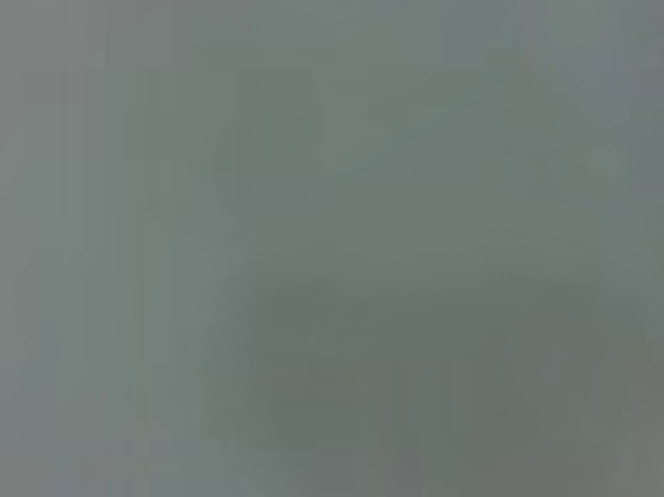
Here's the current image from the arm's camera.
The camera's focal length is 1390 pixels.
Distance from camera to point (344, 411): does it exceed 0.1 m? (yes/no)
Yes.
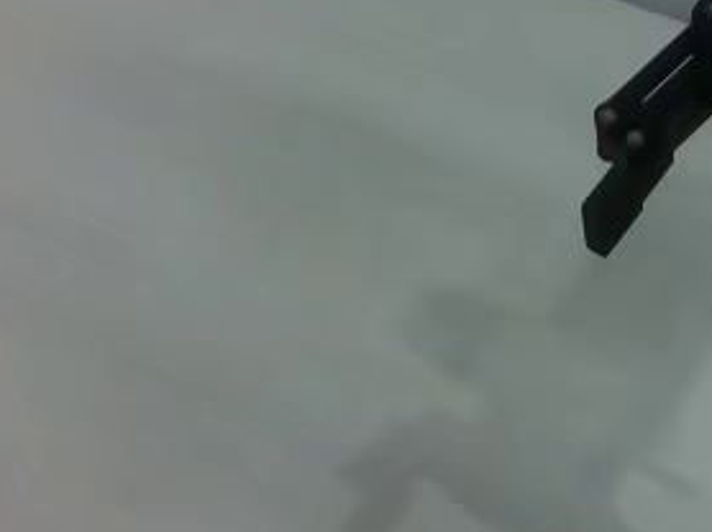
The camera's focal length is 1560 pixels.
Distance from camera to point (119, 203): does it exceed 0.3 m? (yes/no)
Yes.
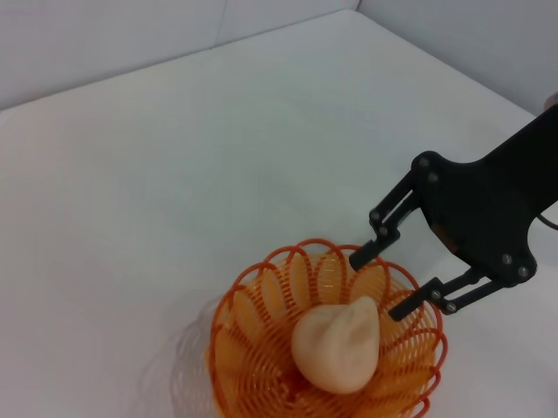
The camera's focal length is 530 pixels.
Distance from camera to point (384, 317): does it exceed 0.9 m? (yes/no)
No.
